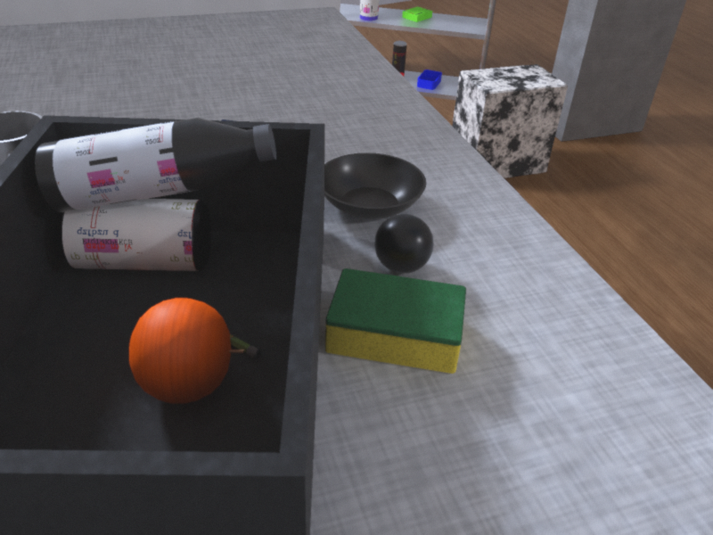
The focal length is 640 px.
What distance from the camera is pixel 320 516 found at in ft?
1.37

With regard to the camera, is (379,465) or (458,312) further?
(458,312)

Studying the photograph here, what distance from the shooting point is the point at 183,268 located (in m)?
0.59

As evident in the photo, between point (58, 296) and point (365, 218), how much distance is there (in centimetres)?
30.6

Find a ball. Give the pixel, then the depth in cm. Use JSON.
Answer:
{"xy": [404, 243], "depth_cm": 58.5}

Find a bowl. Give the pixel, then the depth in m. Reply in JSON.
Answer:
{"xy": [372, 185], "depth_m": 0.741}

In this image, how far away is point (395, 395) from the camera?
19.73 inches

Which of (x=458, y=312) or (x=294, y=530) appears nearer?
(x=294, y=530)

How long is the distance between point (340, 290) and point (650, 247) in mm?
1466

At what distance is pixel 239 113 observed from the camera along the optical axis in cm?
89.1

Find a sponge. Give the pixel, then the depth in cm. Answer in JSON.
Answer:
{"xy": [397, 320], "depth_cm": 51.3}

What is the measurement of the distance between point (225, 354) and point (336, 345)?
10.0cm

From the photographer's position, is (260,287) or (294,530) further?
(260,287)

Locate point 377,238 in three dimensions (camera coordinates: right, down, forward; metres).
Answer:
(0.020, -0.027, 0.602)

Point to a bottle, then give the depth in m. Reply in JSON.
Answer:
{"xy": [146, 161], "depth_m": 0.518}

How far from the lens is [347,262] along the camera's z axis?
63.3 cm

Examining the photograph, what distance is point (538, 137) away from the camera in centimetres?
196.5

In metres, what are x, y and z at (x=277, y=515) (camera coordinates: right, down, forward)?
(-0.040, 0.125, 0.324)

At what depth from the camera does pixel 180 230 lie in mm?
564

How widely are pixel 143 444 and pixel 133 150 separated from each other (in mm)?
231

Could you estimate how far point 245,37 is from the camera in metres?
1.14
